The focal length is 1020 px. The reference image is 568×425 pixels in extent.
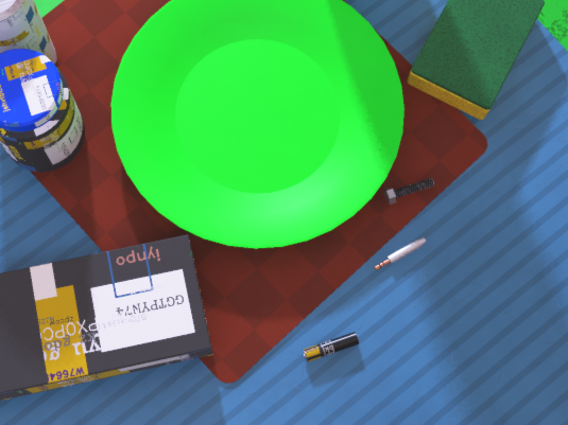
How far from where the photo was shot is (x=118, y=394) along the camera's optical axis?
0.805 m

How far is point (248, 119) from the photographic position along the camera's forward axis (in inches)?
34.03

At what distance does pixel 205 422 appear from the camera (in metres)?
0.801

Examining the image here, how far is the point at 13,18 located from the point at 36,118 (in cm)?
7.7

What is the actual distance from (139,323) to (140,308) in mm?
12

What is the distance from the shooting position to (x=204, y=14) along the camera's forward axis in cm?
87.7

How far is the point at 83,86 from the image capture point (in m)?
0.871

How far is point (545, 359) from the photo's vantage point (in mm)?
824

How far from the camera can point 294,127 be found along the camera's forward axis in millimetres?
864

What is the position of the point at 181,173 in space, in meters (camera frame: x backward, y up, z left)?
(-0.845, 0.033, 0.086)

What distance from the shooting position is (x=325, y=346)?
81.1 centimetres

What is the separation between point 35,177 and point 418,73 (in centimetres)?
33.3

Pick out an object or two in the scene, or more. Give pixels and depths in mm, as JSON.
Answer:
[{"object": "jar", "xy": [30, 109], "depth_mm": 749}, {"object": "plate", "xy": [257, 111], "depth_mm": 866}, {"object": "can", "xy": [1, 9], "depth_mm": 742}]

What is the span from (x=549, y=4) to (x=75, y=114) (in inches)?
48.88

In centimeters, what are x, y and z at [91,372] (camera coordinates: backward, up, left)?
(-76.8, -12.1, 14.5)
